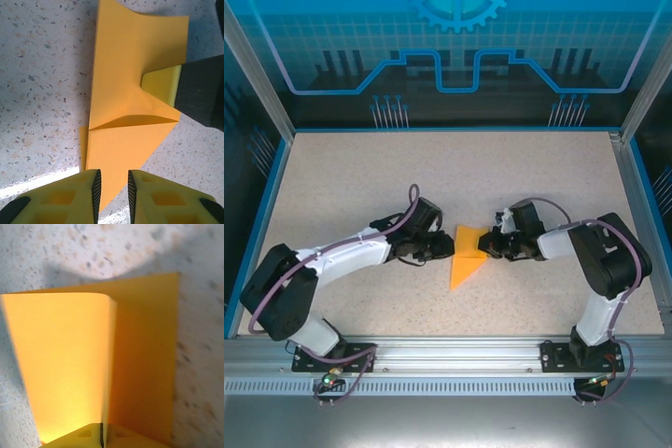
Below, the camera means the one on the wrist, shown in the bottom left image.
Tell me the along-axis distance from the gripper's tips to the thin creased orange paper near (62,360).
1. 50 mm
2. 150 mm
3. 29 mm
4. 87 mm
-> 3.
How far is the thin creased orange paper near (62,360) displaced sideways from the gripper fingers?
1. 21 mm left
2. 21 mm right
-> 1.
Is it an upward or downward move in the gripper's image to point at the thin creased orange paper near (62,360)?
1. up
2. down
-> 1.
